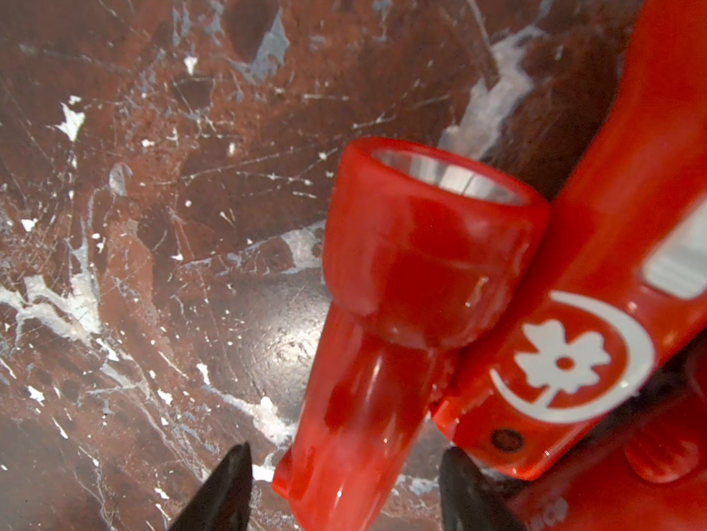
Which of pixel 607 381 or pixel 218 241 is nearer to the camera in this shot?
pixel 607 381

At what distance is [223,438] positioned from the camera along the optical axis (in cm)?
16.2

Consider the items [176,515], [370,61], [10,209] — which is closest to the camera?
[370,61]

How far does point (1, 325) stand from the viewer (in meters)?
0.17

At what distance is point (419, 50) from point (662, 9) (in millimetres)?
48

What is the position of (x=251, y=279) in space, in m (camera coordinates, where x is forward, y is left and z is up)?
(0.127, 0.037, -0.005)

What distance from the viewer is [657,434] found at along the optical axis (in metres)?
0.09

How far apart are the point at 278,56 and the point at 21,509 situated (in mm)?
320

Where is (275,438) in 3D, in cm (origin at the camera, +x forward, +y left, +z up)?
(15.5, 3.5, -7.1)

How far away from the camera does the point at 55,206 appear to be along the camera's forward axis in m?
0.13

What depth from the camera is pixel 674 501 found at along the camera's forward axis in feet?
0.29

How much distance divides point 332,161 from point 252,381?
0.300 feet

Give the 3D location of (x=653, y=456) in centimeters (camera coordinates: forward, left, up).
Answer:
(9.2, -7.6, -4.5)

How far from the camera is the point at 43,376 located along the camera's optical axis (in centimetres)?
17.2

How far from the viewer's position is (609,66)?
85mm

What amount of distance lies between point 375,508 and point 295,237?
85mm

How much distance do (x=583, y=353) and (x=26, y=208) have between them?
7.61 inches

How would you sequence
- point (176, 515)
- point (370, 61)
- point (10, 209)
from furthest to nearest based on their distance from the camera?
point (176, 515), point (10, 209), point (370, 61)

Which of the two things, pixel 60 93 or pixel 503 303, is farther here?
pixel 60 93

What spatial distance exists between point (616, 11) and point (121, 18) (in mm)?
132

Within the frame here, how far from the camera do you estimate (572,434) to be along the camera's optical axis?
0.09m

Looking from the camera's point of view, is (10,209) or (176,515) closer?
(10,209)

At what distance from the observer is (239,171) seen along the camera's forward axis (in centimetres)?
11.3
